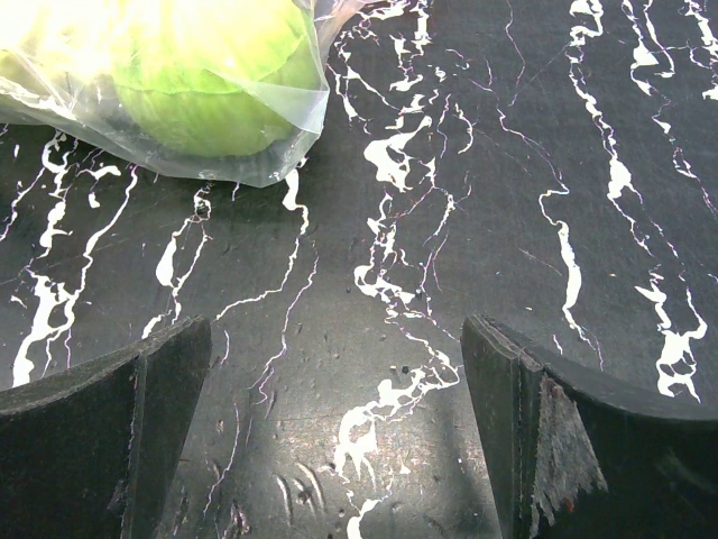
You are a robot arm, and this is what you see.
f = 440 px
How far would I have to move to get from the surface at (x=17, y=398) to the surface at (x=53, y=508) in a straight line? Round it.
2 centimetres
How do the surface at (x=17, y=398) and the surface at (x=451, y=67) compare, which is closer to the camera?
The surface at (x=17, y=398)
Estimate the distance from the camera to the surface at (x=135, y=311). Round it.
21 centimetres
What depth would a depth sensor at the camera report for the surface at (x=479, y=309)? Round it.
20 centimetres
